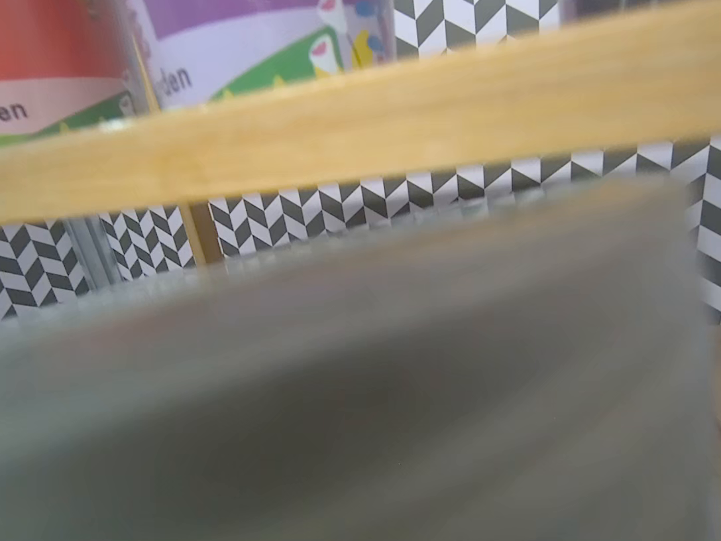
Prompt: What's the difference between how far the spot at pixel column 720, row 279 is and how far the spot at pixel column 41, row 74 is from the camera?
Response: 26.4 centimeters.

Prompt: How far into the scene is the spot at pixel column 326, row 222, counting from the camera?
Response: 49.7 centimeters.

Prompt: Quick one: depth of the spot at pixel column 28, row 273?
Response: 56.8 centimeters.

Prompt: Determine whether the spot at pixel column 103, row 276 is located at a distance greater than 100 centimeters from the camera.
Response: No.

Prompt: How far is the spot at pixel column 69, row 280 away from the spot at pixel column 28, row 273?
Response: 4.6 centimeters.

Prompt: Does the gap between the lens and the spot at pixel column 55, row 4 exceed 5.2 centimeters?
Response: Yes.

Prompt: From the camera, how far is the spot at pixel column 69, row 280?
Response: 59.9 centimeters.

